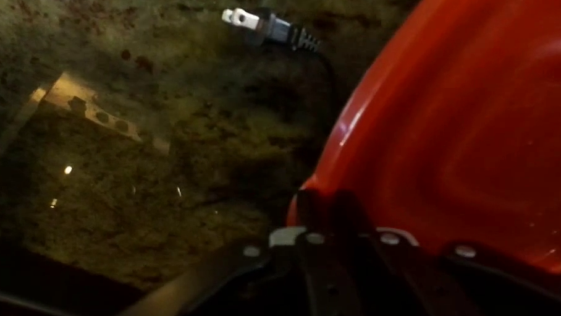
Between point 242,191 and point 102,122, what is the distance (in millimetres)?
103

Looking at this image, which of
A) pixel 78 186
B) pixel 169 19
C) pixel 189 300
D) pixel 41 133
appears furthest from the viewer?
pixel 78 186

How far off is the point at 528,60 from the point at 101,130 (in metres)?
0.225

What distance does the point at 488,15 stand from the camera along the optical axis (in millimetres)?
145

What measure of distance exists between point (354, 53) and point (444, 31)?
129 mm

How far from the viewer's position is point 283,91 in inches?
10.85

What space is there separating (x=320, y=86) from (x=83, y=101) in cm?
14.2

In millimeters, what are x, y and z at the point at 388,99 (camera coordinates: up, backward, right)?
(18, -145, 33)

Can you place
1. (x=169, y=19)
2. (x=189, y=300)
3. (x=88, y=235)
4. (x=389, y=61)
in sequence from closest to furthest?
(x=189, y=300) → (x=389, y=61) → (x=169, y=19) → (x=88, y=235)

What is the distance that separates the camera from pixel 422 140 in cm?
16.1

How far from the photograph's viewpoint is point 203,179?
303mm

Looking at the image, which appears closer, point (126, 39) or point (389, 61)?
point (389, 61)

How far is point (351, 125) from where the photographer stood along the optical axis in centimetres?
14.6

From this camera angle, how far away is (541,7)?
0.148m

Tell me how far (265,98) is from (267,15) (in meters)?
0.050

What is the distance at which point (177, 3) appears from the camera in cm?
24.0

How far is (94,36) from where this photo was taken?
0.798 feet

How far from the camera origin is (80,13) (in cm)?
23.7

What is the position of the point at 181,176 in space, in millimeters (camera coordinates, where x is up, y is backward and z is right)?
(-12, -299, -66)

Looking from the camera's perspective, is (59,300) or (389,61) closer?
(389,61)

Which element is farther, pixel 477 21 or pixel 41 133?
pixel 41 133

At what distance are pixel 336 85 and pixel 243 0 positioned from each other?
0.074 m

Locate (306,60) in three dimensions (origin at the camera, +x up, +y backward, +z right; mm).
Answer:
(56, -266, 14)
